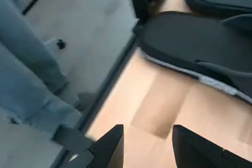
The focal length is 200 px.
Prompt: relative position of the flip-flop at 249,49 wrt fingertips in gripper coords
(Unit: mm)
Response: Right 129 millimetres, up 30 millimetres, forward 135 millimetres

